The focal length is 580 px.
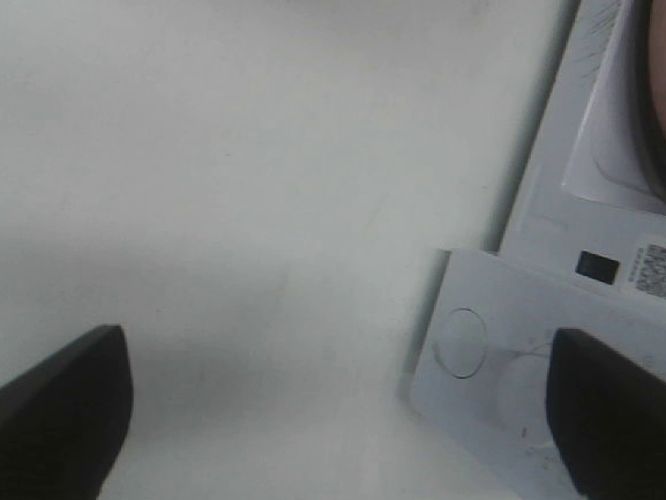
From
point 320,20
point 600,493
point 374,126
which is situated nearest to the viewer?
point 600,493

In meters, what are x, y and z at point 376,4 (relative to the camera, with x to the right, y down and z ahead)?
(0.022, -0.124, 0.286)

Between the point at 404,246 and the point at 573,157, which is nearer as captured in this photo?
the point at 573,157

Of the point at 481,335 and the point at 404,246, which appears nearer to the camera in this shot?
the point at 481,335

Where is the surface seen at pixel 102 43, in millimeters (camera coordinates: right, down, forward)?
(-95, -85, 236)

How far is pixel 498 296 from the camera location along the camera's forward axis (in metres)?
0.296

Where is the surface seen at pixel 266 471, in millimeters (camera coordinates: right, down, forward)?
(-36, 121, 325)

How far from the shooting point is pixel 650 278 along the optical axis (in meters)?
0.230

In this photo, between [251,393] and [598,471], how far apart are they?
226 millimetres

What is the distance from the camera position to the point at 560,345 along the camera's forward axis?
4.69 inches

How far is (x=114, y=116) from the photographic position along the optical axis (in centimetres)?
24.6

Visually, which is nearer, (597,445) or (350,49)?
(597,445)

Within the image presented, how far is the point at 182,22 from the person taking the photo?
9.75 inches

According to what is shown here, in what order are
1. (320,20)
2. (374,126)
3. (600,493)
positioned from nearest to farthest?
(600,493) → (320,20) → (374,126)

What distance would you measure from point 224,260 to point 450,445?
0.207 metres

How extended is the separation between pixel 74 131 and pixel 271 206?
0.094 meters

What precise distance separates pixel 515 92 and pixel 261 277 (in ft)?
0.611

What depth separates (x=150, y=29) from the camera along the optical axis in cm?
24.3

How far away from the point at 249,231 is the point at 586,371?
0.663ft

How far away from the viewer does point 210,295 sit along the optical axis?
0.935 feet

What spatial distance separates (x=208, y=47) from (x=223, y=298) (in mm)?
119

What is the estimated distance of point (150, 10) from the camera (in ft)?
0.791

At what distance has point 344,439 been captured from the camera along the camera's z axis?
345mm
